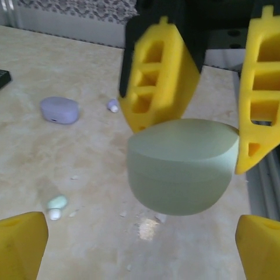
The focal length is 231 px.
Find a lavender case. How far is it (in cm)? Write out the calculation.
Pixel: (59, 110)
Endpoints: (40, 110), (79, 110)
Span in pixels = 79 − 40 = 39 px
Actual span ≈ 5.6 cm
Distance = focal length × actual span / span in pixels = 231 × 5.6 / 39 = 33.2 cm
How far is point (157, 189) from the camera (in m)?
0.078
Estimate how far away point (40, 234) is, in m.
0.089
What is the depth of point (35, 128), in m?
0.344
